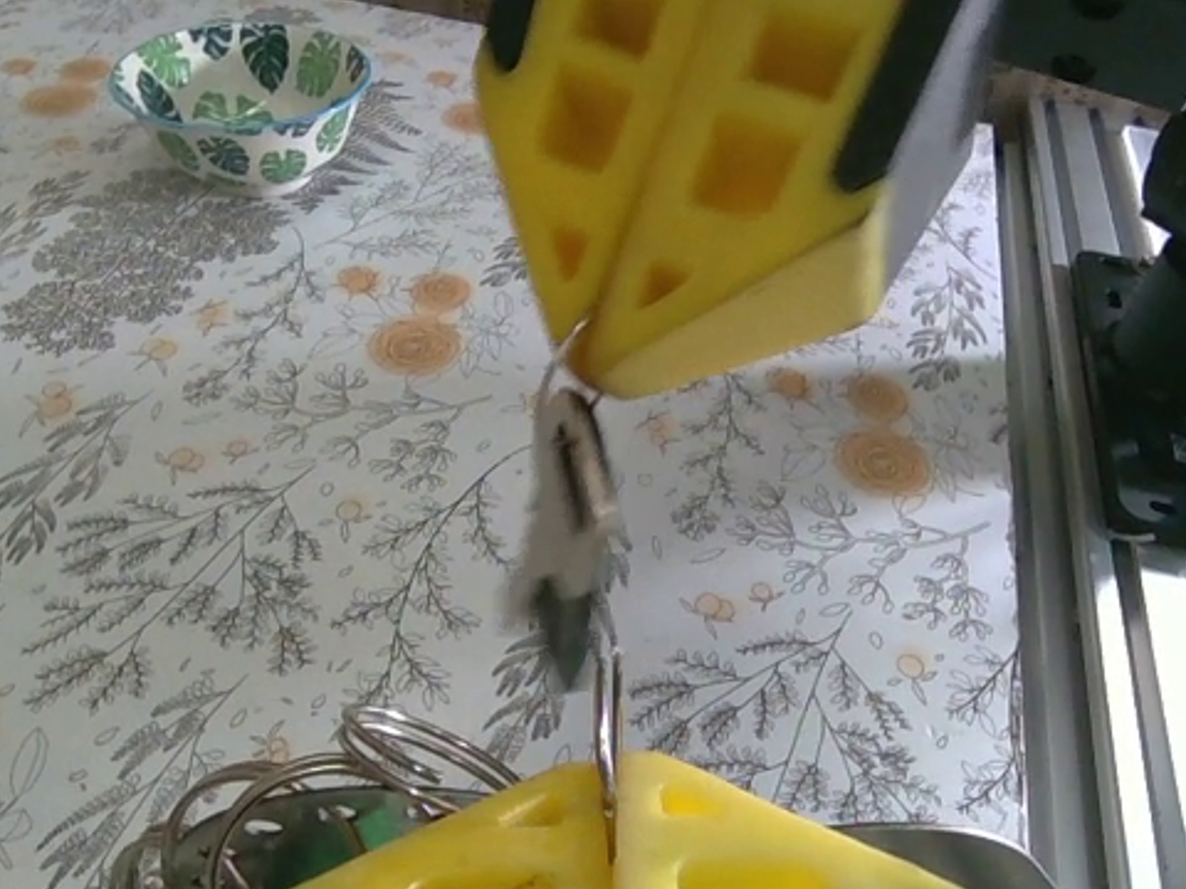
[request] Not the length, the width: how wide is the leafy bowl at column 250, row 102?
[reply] 120 mm
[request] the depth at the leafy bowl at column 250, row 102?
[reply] 520 mm
